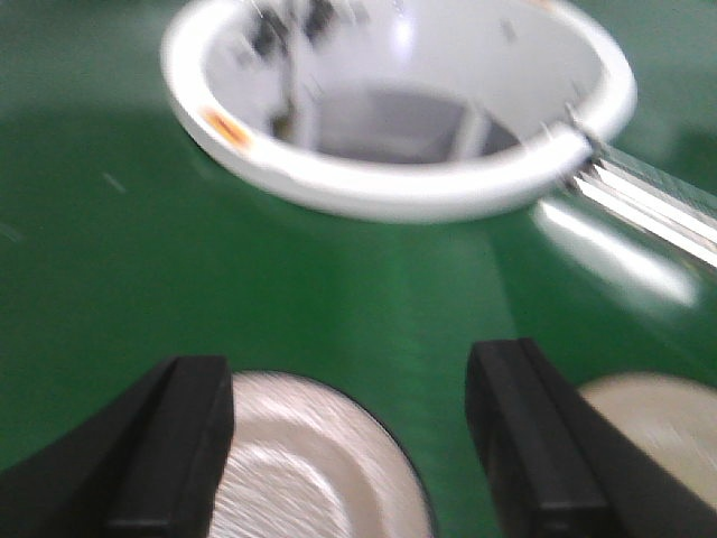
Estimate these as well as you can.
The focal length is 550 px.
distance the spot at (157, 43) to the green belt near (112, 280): 0.440 m
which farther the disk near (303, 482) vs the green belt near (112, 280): the green belt
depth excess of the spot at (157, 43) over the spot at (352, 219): 0.224 m
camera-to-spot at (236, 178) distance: 0.594 m
